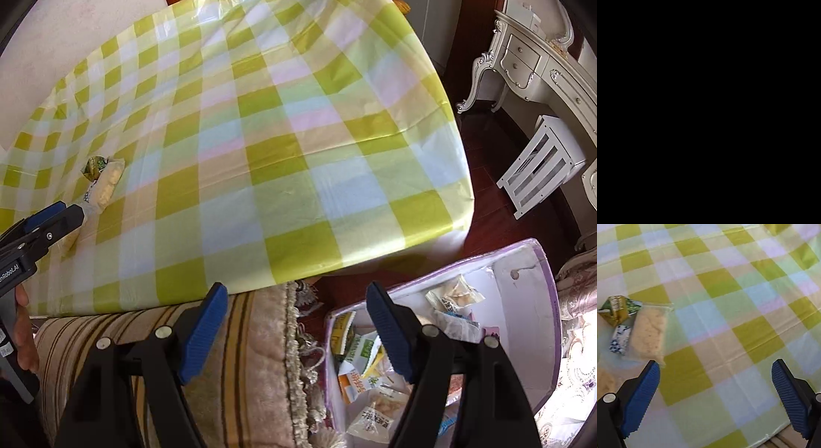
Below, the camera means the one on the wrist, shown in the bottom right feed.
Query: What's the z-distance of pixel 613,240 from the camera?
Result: 29.7 cm or so.
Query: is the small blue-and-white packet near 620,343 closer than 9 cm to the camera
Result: No
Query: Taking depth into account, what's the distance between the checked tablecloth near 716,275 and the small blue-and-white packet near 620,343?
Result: 18.2 cm
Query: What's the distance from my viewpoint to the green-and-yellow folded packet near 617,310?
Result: 19.3 cm, roughly.
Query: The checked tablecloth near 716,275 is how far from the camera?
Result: The camera is 27.9 cm from the checked tablecloth near 716,275.
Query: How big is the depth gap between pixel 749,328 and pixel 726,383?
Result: My estimate is 4.0 cm.
